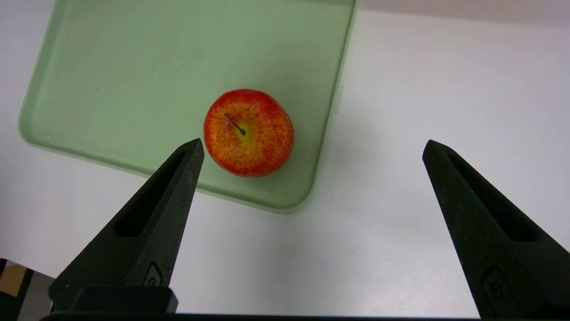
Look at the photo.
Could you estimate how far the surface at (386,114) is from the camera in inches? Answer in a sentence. It's roughly 11.2 in from the lens.
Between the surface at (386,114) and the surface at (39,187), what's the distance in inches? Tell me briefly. ~16.4 in
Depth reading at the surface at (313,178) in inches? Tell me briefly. Roughly 11.3 in.
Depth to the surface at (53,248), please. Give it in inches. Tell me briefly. Approximately 13.4 in.
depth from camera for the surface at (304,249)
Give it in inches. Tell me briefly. 11.1 in, roughly.
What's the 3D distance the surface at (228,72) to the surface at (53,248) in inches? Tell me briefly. Around 11.5 in.
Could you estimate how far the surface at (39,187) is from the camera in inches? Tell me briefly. 13.9 in, roughly.
